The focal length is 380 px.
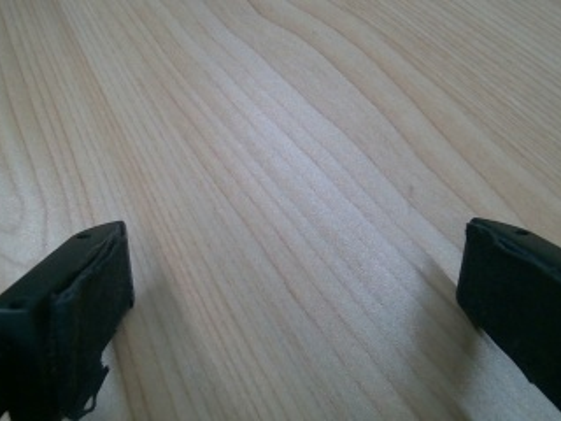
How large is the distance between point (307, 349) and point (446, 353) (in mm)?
34

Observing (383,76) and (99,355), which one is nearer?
(99,355)

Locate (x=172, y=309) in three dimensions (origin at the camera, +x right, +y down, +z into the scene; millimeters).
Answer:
(-28, 25, 96)

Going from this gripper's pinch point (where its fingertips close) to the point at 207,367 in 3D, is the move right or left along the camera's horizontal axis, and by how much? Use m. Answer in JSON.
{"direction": "left", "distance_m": 0.020}

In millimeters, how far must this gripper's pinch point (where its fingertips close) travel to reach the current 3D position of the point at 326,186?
18

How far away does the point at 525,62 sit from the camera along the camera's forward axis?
146 mm

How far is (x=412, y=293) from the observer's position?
0.102 meters

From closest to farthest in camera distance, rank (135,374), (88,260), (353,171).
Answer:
1. (88,260)
2. (135,374)
3. (353,171)

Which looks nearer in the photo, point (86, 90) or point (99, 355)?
point (99, 355)

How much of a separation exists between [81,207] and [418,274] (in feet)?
0.318

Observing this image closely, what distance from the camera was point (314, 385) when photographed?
9.0 cm

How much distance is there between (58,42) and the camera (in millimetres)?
142

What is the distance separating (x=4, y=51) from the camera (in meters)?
0.138

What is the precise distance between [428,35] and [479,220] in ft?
0.314

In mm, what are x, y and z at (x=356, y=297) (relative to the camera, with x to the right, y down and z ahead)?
(20, 23, 101)

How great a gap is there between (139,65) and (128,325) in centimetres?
9.4

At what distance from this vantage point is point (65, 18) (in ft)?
0.487

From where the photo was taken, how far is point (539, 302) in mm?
68

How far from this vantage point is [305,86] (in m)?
0.135

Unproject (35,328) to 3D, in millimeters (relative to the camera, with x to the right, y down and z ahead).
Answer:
(-35, 17, 52)

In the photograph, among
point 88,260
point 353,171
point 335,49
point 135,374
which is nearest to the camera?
point 88,260

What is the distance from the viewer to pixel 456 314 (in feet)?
0.328

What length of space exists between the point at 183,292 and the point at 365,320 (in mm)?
47

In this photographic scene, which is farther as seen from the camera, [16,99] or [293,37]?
[293,37]

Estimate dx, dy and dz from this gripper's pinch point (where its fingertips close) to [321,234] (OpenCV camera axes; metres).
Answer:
(0.009, 0.000, -0.004)

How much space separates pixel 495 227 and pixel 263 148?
6.8 centimetres

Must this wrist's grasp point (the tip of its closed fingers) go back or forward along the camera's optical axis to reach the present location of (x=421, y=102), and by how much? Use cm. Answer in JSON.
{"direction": "forward", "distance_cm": 2.1}
